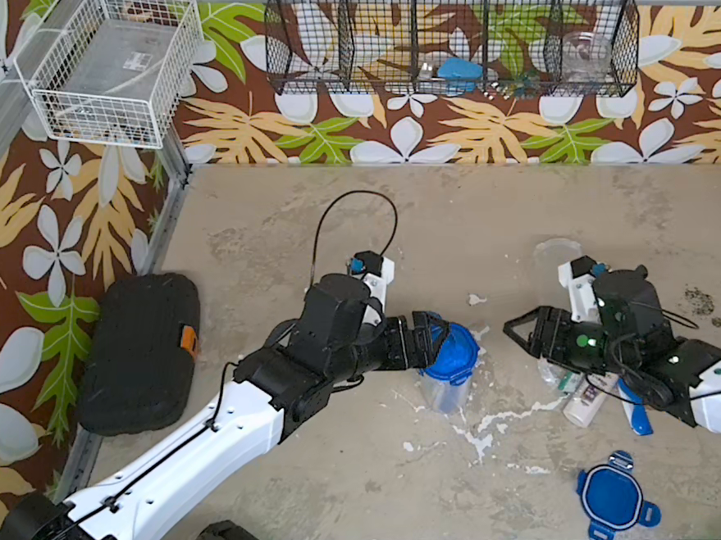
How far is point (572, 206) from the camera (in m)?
1.190
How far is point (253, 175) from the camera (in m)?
1.247
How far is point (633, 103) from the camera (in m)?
1.157
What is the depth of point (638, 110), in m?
1.163
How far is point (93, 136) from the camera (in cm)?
80.9
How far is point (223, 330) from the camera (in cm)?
100.0
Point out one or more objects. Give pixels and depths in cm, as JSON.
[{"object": "blue item in basket", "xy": [460, 71], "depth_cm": 96.0}, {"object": "black wire basket back", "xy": [376, 27], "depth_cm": 101.6}, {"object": "black tool case", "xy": [143, 351], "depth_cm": 90.0}, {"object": "white wire basket", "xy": [108, 65], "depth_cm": 86.8}]
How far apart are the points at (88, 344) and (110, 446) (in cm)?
16.4
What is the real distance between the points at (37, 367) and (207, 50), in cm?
57.3
